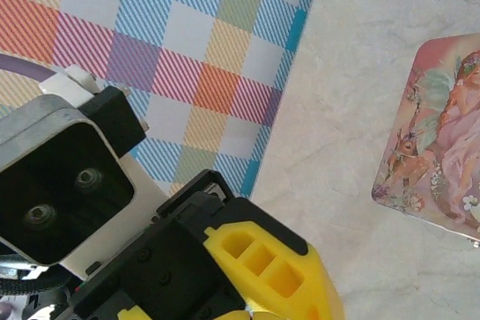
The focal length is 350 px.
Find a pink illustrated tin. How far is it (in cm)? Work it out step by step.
Location: (460, 145)
Edge pixels: (450, 36), (450, 229)
Span in pixels = 229 - 36 = 193 px
True span ≈ 18.8 cm
Distance = focal length · true span / span in pixels = 350 · 18.8 / 193 = 34.1 cm
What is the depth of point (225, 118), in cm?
77.2
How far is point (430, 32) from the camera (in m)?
0.450
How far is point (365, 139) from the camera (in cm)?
52.0
